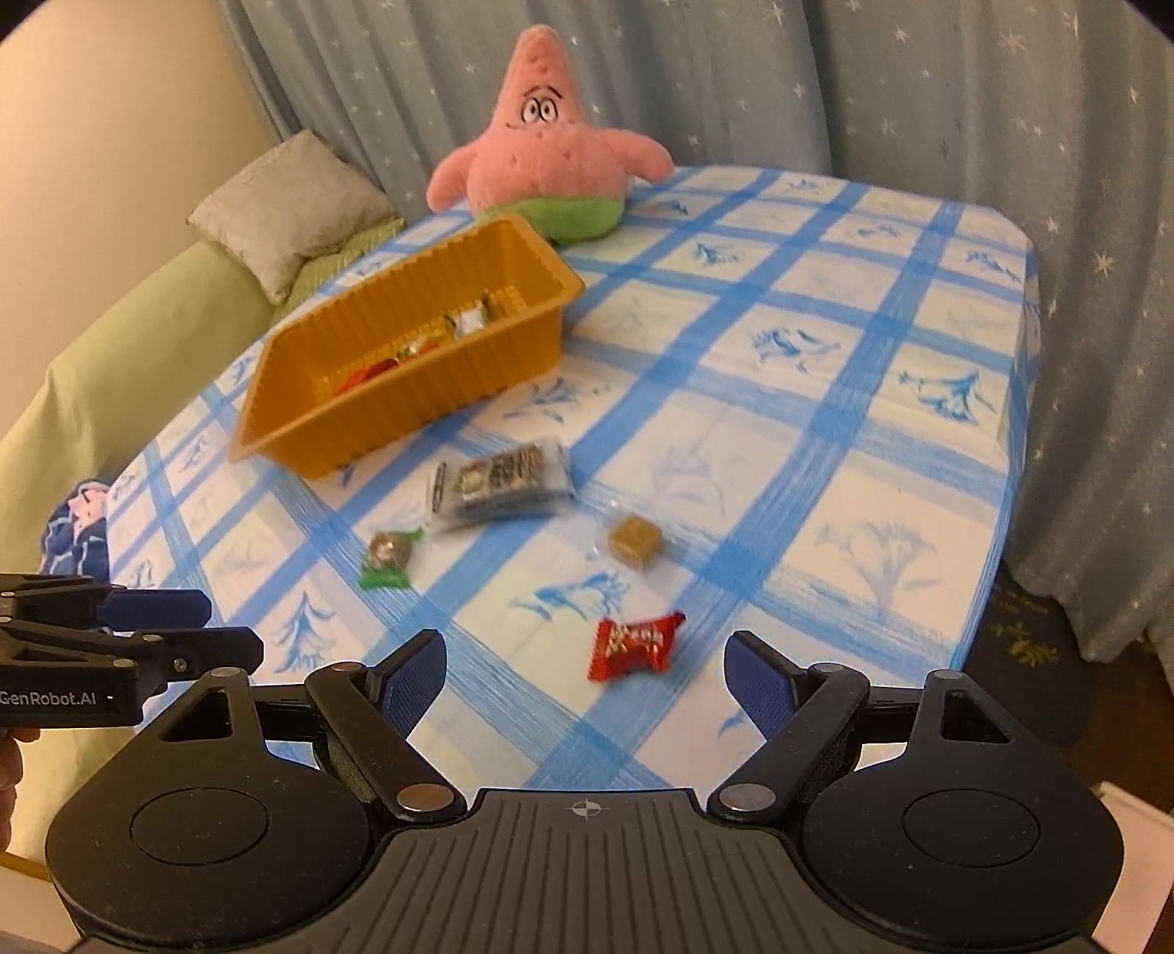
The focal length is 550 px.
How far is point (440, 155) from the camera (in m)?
1.00
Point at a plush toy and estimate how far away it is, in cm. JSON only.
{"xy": [540, 164], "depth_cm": 43.9}
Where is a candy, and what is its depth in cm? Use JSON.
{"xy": [625, 647], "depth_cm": 21.9}
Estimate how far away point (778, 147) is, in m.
0.55
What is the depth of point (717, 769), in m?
0.19
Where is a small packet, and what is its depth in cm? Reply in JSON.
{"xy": [527, 478], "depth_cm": 29.3}
